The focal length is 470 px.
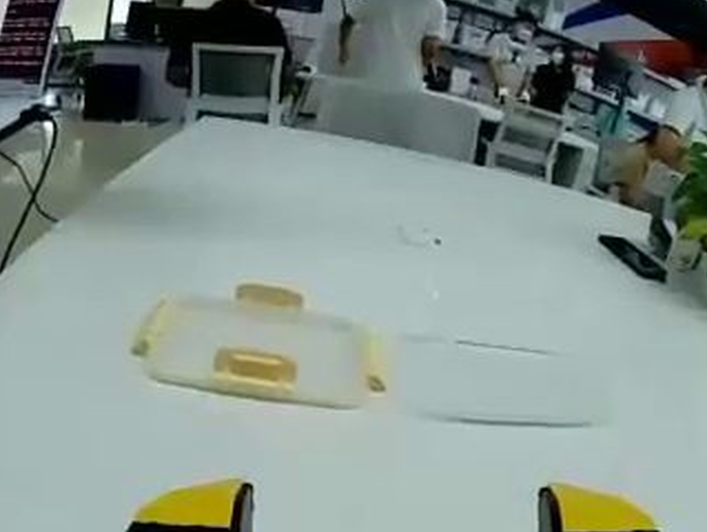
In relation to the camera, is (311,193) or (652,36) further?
(652,36)

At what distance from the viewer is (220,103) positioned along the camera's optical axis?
223.7cm

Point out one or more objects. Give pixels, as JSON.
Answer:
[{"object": "container", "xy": [260, 349]}]

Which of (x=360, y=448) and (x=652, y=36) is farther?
(x=652, y=36)

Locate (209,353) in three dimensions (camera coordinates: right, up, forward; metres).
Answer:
(-0.115, -0.068, 0.355)

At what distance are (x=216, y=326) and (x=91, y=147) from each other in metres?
3.61

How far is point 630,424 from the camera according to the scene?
1.199ft

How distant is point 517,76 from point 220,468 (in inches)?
201.41

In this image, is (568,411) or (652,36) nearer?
(568,411)

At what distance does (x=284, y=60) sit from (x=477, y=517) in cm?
225.5

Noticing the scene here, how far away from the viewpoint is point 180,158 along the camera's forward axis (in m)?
0.80

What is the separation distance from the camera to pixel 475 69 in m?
5.28

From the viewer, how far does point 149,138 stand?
3.67m

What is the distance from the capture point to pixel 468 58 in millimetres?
5294

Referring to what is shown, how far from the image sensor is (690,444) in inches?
13.58

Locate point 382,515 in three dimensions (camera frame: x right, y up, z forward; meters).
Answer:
(0.015, -0.153, 0.259)

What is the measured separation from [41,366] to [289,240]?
0.34m

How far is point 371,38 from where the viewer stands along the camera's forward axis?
2466 millimetres
